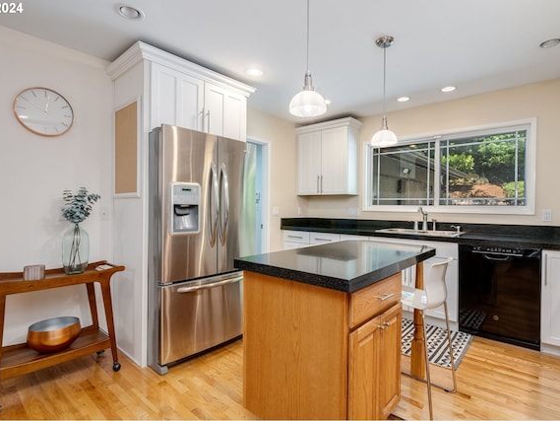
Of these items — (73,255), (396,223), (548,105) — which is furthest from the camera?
(396,223)

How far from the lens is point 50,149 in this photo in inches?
98.2

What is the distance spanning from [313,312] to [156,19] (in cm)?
215

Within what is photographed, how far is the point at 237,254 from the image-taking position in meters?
2.83

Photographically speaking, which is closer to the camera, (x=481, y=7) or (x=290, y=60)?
(x=481, y=7)

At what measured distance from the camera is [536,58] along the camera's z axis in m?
2.45

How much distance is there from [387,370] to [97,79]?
124 inches

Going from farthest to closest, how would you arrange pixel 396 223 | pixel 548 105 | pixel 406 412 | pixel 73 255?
pixel 396 223
pixel 548 105
pixel 73 255
pixel 406 412

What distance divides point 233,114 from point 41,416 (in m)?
2.59

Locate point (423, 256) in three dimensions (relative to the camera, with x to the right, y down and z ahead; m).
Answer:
(0.90, 0.29, 1.84)

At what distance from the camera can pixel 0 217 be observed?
2268mm

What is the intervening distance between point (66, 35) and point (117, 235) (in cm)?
157

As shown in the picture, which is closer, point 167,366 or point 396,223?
point 167,366

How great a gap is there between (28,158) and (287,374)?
8.05ft

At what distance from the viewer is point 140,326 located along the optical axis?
94.9 inches

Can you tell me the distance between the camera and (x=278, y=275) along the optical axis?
4.78ft

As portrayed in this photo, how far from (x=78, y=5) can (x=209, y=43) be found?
0.84 meters

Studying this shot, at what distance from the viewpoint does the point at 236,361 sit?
250 cm

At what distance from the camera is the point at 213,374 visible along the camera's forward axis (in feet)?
7.55

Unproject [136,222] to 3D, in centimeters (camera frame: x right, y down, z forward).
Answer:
(-114, 9, 246)

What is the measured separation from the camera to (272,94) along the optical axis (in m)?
3.41

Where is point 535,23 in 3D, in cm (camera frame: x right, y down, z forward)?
(175, -128, 199)
